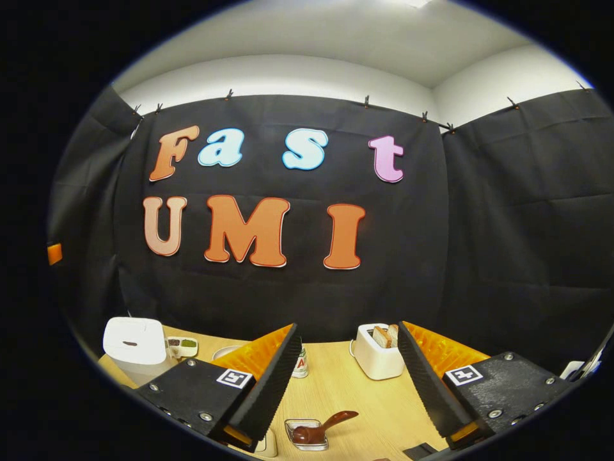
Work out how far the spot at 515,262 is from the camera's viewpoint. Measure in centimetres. roughly 44.4 centimetres
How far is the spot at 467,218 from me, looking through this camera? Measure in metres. roughly 0.732 metres
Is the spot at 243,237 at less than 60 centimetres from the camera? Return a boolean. false
